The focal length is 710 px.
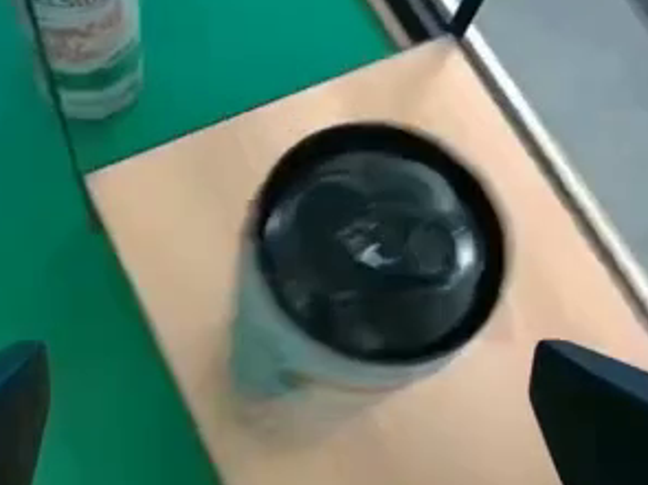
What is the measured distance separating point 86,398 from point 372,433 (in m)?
0.130

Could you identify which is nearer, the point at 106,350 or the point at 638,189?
the point at 106,350

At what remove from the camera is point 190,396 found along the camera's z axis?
283mm

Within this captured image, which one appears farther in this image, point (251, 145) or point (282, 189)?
point (251, 145)

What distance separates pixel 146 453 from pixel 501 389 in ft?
0.515

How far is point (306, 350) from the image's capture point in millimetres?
148

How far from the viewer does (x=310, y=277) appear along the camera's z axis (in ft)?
0.481

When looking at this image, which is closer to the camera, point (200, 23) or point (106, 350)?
point (106, 350)

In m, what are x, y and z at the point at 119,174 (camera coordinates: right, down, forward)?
(-0.090, -0.030, 0.310)

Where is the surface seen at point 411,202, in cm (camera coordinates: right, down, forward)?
(1.8, -0.8, 15.8)

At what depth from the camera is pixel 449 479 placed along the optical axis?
0.954 ft

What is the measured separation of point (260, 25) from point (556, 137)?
1.089 meters

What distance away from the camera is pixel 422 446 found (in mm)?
293

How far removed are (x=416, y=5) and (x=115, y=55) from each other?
17.7cm

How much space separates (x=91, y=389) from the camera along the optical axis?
318 mm

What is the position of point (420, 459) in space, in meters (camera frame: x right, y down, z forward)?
(0.038, 0.087, 0.291)

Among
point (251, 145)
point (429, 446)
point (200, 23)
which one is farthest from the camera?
point (200, 23)

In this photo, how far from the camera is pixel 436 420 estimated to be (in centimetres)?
29.8

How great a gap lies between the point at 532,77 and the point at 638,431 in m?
1.421

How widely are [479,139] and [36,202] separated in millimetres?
216

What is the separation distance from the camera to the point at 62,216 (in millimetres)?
344

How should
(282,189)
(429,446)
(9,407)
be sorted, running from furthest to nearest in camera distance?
(429,446) > (282,189) > (9,407)

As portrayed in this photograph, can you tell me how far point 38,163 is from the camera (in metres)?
0.351
